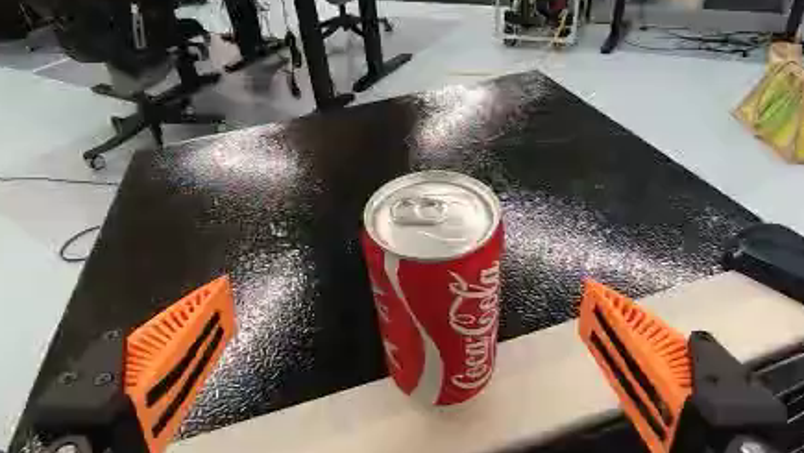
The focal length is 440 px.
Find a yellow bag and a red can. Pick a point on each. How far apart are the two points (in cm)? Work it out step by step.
Yellow bag: pixel (797, 110), depth ≈ 163.6 cm
Red can: pixel (431, 235), depth ≈ 16.8 cm
Difference across the image ≈ 150.3 cm
Depth difference = 163.6 - 16.8 = 146.8 cm
Straight-line distance = √(difference across the image² + depth difference²) = √(150.3² + 146.8²) = 210.1 cm
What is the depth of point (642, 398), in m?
0.14
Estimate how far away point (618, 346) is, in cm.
15.1
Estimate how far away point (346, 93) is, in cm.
245.5
